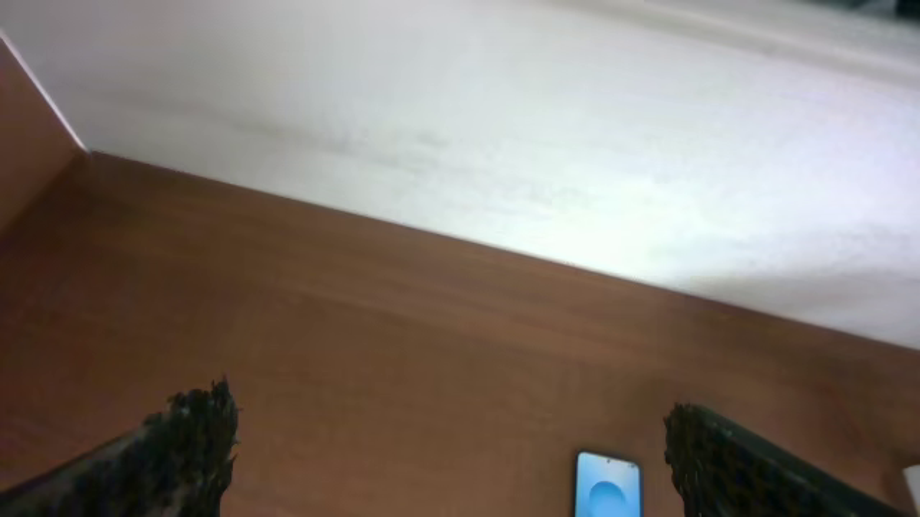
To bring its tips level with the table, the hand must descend 0.46 metres.
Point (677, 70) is 0.33 metres above the table.
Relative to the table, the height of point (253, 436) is 0.00 metres.
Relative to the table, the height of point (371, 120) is 0.18 metres.
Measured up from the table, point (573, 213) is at 0.11 metres.
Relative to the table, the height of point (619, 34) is 0.35 metres.
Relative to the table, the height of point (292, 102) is 0.18 metres.
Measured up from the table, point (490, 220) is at 0.05 metres.
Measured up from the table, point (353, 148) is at 0.13 metres.
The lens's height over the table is 0.55 metres.
